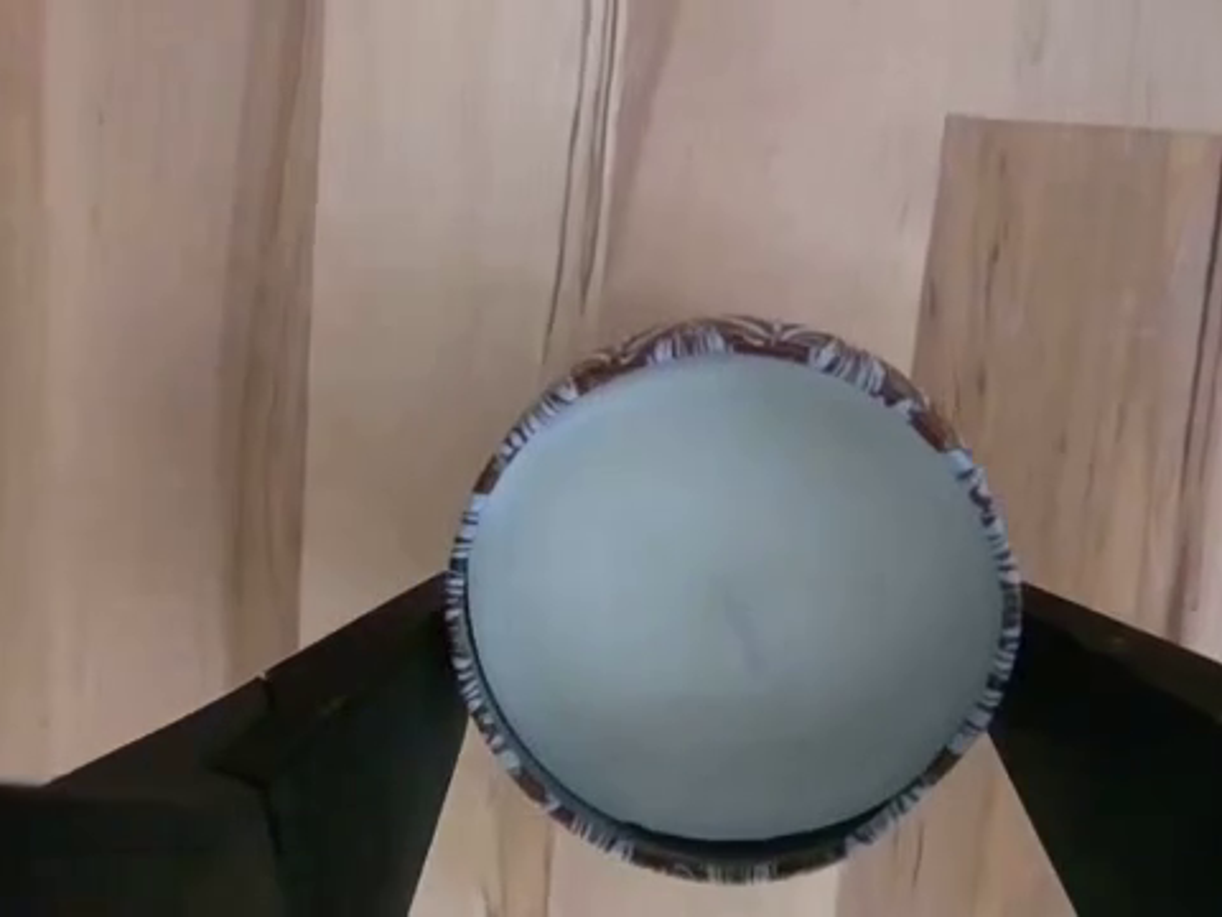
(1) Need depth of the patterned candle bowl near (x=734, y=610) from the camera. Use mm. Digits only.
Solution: 93
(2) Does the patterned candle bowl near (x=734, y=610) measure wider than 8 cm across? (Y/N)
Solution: N.
